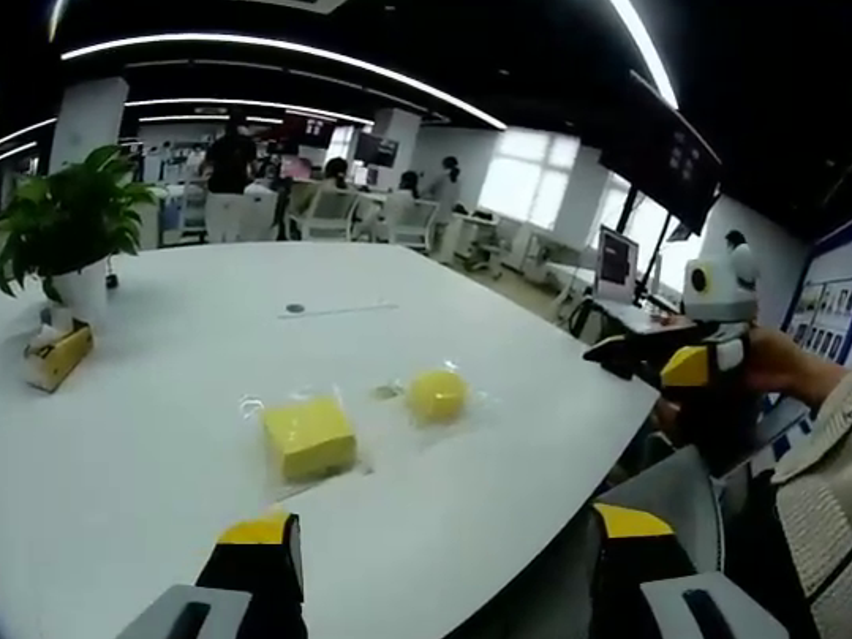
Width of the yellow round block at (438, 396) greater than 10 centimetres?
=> No.
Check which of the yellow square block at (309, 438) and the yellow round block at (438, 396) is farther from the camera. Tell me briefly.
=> That's the yellow round block.
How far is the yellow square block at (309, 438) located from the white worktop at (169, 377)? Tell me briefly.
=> Close to 25.6 centimetres.
